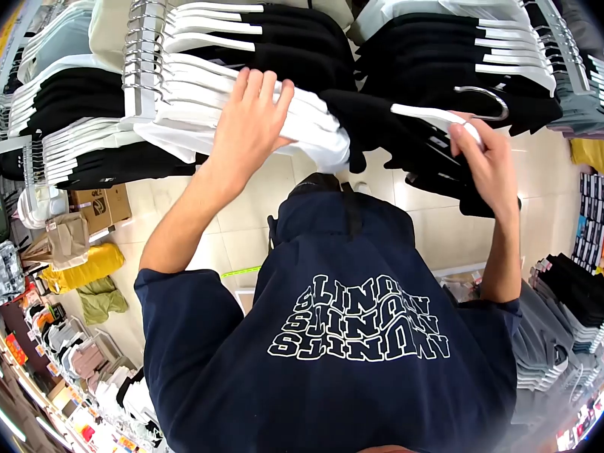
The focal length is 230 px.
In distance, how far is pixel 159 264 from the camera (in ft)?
0.892

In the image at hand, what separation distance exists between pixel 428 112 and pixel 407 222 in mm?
356

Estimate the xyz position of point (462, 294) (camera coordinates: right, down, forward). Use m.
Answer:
(1.228, 0.521, 1.419)

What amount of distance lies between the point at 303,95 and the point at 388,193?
3.810 ft

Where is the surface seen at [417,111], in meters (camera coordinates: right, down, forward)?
(0.138, -0.136, 0.227)

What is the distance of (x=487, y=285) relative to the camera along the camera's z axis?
29.3 cm

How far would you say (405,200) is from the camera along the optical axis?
4.433ft

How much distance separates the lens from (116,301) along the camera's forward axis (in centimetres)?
225.5

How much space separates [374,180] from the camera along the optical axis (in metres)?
1.344

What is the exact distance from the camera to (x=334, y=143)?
0.346 metres

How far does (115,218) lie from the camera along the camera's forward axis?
1581 millimetres

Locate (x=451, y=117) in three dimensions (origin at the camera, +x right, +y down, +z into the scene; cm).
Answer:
(16.1, -11.7, 19.2)

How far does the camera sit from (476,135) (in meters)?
0.188

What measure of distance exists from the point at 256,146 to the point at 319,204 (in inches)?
9.83

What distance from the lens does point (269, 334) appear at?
239 millimetres
